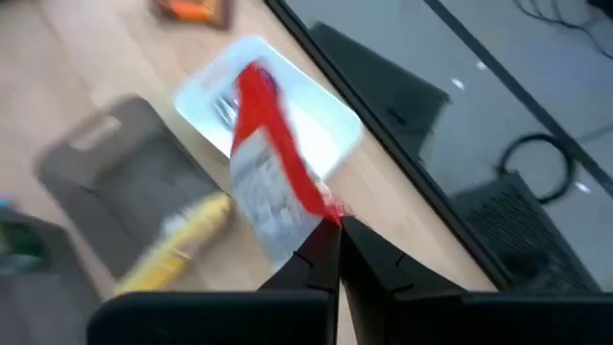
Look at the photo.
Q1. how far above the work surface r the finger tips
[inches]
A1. The tips are 12.0 inches up.

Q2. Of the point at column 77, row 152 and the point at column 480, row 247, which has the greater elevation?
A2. The point at column 77, row 152 is higher.

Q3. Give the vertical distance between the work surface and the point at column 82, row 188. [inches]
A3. Its height is 0.0 inches.

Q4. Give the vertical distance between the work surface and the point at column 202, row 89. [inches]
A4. It's 2.3 inches up.

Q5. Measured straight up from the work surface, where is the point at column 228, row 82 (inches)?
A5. Its height is 1.3 inches.

